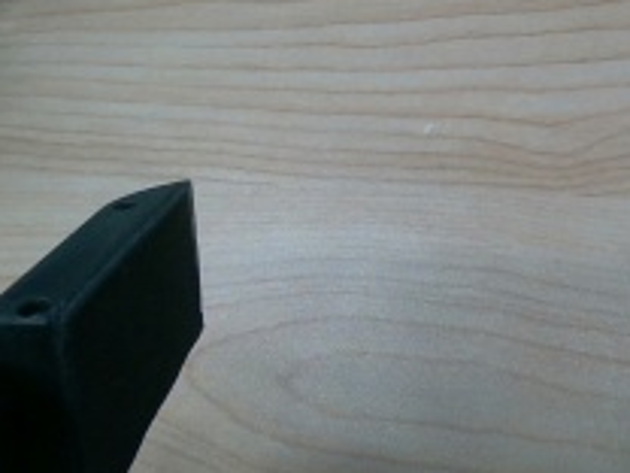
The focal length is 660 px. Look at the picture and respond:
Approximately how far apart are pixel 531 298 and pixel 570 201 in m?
0.02

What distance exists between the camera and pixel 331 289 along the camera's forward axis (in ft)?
0.44

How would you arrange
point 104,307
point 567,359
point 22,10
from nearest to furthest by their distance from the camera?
1. point 104,307
2. point 567,359
3. point 22,10

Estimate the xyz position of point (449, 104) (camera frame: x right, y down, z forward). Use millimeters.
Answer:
(32, -31, 152)

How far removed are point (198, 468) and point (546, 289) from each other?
0.07 metres

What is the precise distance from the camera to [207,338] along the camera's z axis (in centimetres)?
13.8

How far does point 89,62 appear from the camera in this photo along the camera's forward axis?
0.21 metres

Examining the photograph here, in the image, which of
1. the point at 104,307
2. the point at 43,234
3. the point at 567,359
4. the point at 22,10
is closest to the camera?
the point at 104,307

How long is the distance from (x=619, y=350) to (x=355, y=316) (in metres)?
0.05

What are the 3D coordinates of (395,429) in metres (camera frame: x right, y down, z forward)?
(0.014, 0.033, 0.116)

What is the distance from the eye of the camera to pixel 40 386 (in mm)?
67

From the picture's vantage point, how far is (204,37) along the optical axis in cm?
19.6

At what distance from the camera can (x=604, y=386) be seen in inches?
4.25

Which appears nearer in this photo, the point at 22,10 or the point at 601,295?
the point at 601,295

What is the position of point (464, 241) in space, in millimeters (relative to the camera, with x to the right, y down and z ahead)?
(31, 1, 131)

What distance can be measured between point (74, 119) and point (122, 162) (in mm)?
28

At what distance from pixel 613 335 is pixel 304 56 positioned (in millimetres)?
108

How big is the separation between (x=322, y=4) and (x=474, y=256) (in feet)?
0.32

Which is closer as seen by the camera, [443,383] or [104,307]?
[104,307]

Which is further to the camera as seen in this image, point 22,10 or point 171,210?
point 22,10

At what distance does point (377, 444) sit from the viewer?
0.380 ft

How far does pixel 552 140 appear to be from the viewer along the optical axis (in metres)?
0.14

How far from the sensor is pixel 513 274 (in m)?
0.12
